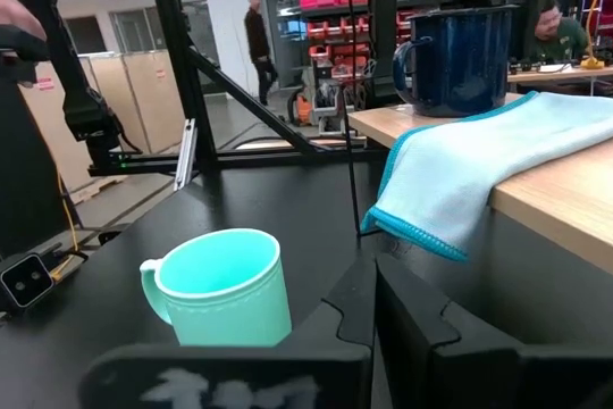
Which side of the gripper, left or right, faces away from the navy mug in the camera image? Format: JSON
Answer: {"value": "left"}
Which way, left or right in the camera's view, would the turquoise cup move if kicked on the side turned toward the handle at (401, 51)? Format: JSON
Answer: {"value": "left"}
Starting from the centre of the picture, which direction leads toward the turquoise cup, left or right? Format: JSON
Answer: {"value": "left"}
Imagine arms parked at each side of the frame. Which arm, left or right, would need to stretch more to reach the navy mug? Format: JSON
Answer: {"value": "left"}
